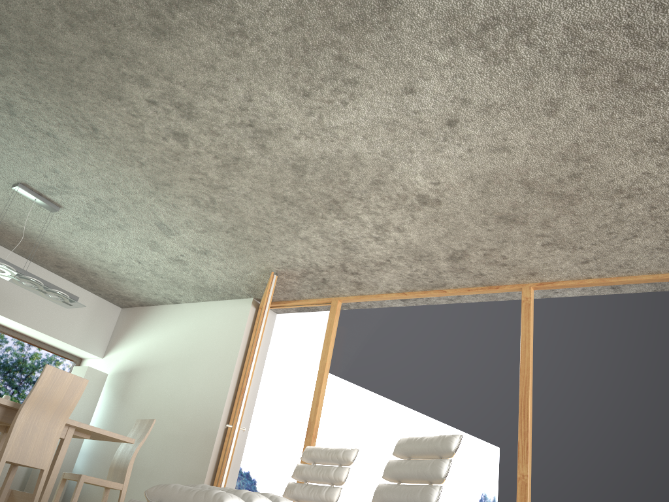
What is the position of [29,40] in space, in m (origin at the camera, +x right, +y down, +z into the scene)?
(-1.73, -1.09, 3.28)

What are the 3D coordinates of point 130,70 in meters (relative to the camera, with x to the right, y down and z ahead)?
(-1.18, -0.94, 3.35)

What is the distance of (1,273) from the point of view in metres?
4.71

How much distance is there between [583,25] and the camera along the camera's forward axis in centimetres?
255

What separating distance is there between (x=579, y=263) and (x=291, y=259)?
2381mm

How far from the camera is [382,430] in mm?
4838

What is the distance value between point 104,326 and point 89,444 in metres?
1.40

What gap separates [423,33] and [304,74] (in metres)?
0.70

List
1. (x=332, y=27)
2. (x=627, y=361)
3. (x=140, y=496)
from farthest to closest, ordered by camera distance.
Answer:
(x=140, y=496), (x=627, y=361), (x=332, y=27)

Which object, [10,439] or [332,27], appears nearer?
[332,27]

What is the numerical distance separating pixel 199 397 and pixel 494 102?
4.31m

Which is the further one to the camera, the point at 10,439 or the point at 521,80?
the point at 10,439

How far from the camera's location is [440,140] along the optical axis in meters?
3.40

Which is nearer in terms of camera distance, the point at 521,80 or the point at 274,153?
the point at 521,80

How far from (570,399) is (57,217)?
4.58 metres

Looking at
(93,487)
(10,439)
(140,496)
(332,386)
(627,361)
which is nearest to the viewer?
(10,439)

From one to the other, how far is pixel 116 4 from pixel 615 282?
390cm

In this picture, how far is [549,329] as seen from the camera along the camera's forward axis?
178 inches

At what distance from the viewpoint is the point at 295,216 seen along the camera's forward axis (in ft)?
14.7

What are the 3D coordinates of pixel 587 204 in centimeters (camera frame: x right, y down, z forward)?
(162, -18, 370)

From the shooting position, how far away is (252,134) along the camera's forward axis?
368 cm

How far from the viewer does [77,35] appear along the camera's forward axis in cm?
317

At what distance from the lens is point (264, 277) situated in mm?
5669
